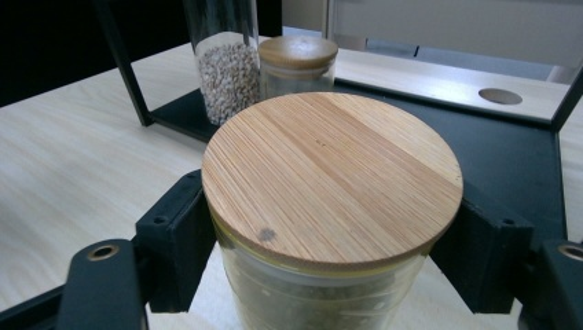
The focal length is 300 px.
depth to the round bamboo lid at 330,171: 0.080 m
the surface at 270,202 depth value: 0.072 m
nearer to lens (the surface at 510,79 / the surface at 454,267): the surface at 454,267
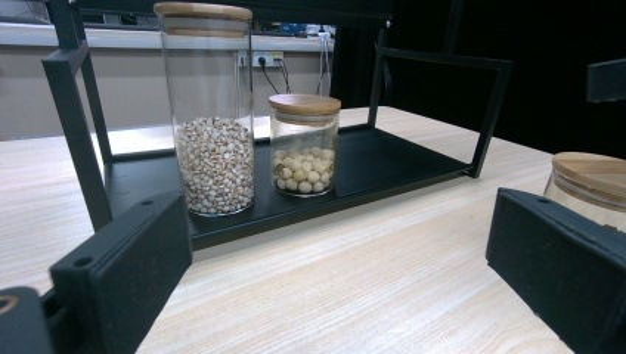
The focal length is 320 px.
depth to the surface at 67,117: 0.171 m
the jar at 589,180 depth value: 0.204 m
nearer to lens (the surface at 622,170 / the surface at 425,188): the surface at 622,170
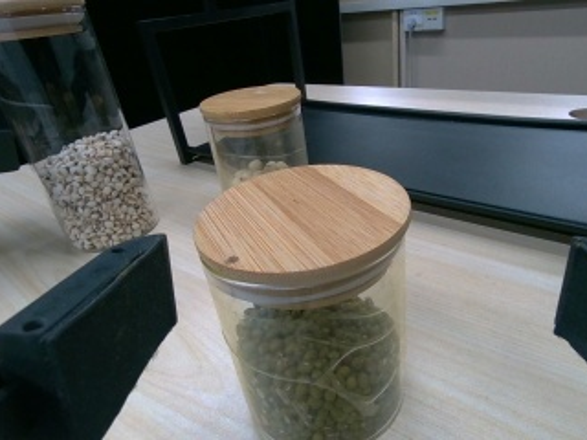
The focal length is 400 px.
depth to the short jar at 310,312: 0.118 m
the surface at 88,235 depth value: 0.314 m
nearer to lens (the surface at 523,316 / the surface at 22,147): the surface at 523,316
